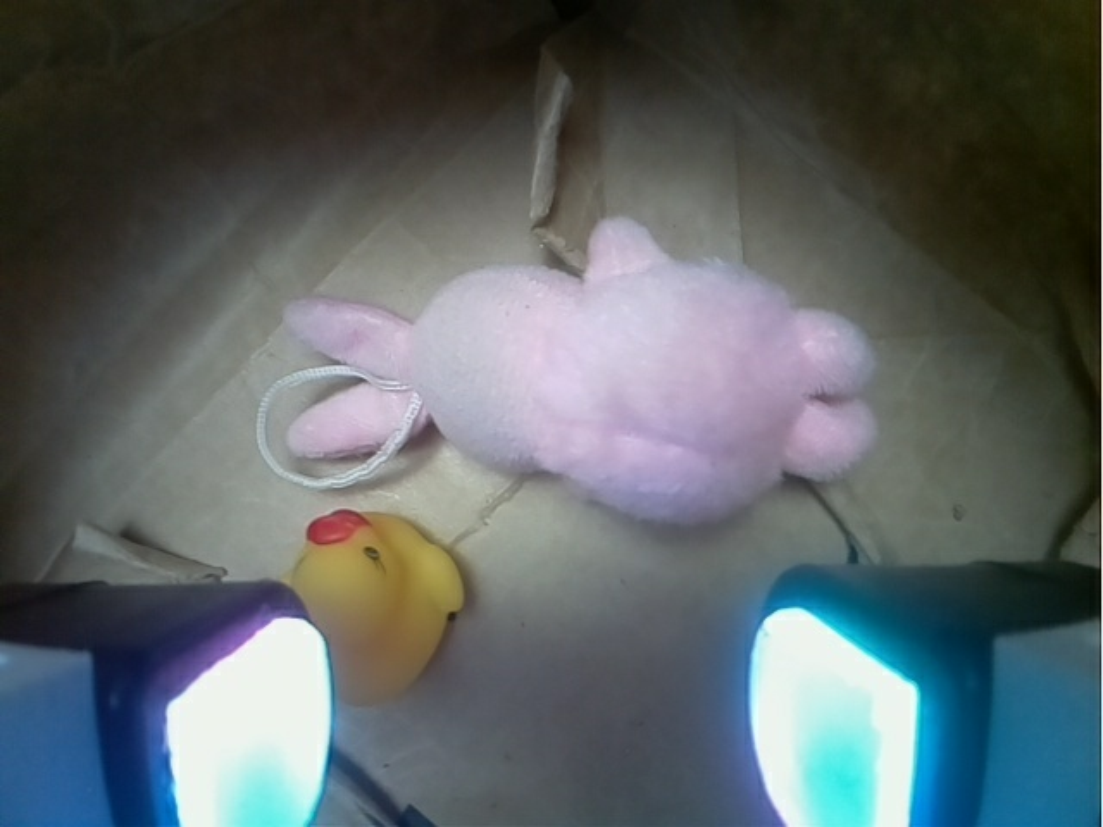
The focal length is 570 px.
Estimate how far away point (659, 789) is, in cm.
10.4
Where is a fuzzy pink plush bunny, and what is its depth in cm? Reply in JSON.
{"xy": [667, 383], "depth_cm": 7.8}
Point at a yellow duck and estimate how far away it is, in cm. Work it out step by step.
Pixel: (381, 590)
Opposite edges: (342, 511), (417, 675)
Size in the image = sqrt((417 - 342)^2 + (675 - 511)^2) = 180 px
Real size: about 3.3 cm
Distance = focal length * real size / size in the image = 570 * 3.3 / 180 = 10.4 cm
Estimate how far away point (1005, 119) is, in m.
0.095
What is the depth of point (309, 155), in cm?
12.1
